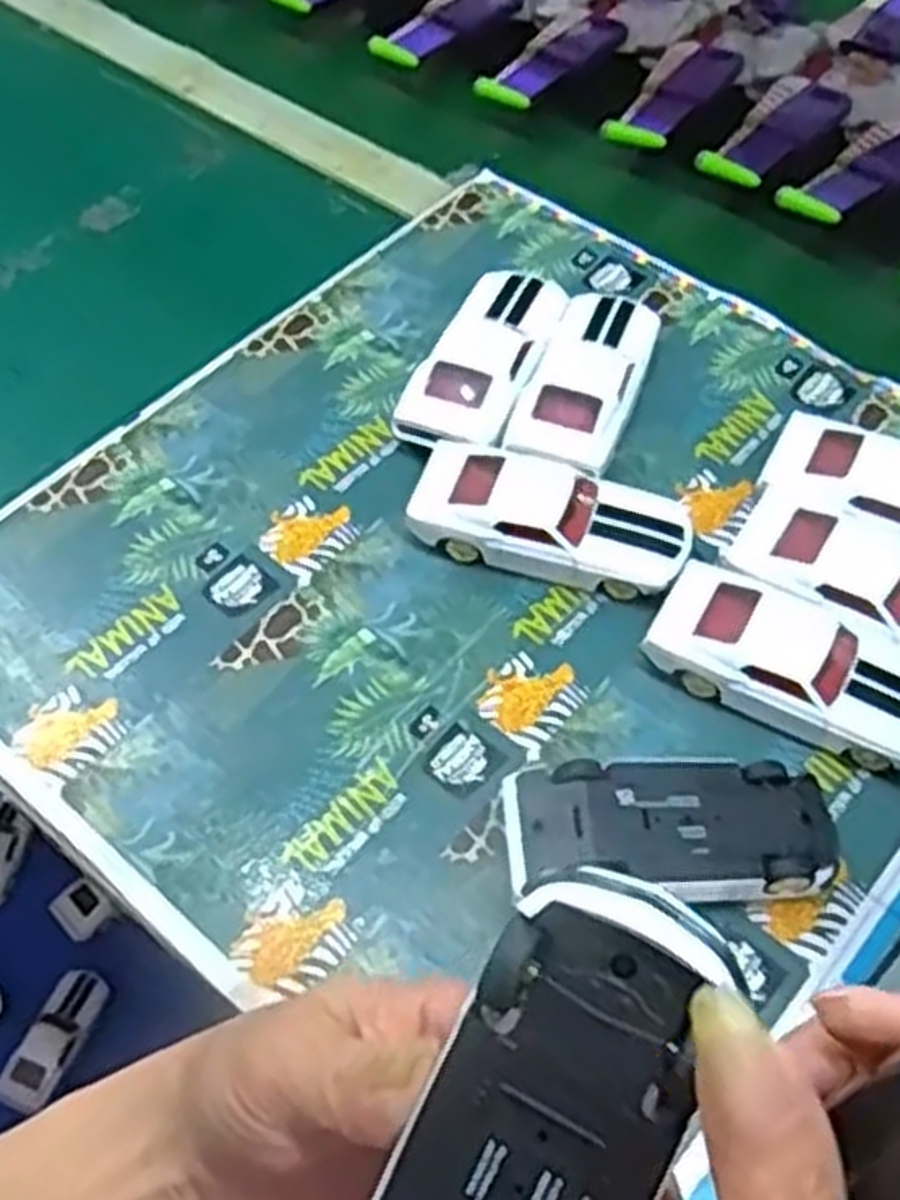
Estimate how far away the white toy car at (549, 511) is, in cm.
55.8
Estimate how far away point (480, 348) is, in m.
0.60
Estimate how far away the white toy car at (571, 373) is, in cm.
61.4
